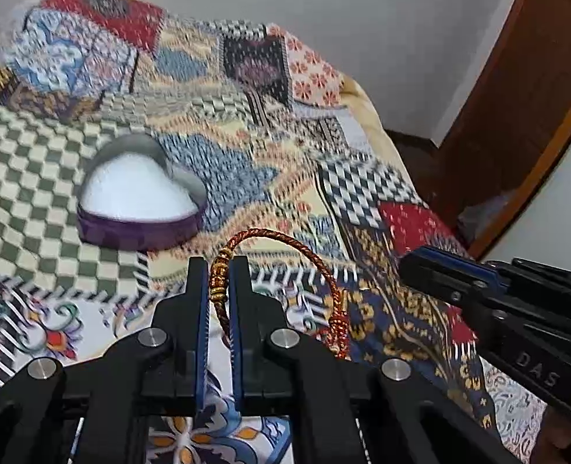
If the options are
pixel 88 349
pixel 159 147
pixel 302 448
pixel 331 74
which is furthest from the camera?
pixel 331 74

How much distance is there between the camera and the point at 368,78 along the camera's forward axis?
5.744 feet

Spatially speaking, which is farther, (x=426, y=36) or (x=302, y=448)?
(x=426, y=36)

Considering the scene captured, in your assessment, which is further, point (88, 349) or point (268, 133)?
point (268, 133)

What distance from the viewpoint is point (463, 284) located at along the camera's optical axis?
6.16 inches

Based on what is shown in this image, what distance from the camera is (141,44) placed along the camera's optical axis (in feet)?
1.79

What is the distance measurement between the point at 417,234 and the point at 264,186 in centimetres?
20.3

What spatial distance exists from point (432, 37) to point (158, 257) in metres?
1.98

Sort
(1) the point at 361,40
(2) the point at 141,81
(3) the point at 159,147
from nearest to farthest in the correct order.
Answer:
(3) the point at 159,147
(2) the point at 141,81
(1) the point at 361,40

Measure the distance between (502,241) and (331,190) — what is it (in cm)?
116.1

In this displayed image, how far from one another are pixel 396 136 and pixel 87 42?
6.562 feet

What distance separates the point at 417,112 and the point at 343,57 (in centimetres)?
71.0

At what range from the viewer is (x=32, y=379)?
2.29 inches

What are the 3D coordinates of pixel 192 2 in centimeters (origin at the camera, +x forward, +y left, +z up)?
(118.1, 34.5, 91.1)

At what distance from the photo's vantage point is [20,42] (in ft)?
1.11

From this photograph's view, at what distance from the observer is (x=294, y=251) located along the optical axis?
0.875ft

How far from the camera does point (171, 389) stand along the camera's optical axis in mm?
70

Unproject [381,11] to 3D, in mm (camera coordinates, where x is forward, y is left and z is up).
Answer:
(1454, -513, 1028)

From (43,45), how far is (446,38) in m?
2.00

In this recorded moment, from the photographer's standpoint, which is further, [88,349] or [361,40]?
[361,40]

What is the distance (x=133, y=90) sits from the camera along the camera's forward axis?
456 mm

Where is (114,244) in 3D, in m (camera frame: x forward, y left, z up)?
(0.237, 0.121, -0.011)

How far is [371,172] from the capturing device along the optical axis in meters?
0.44
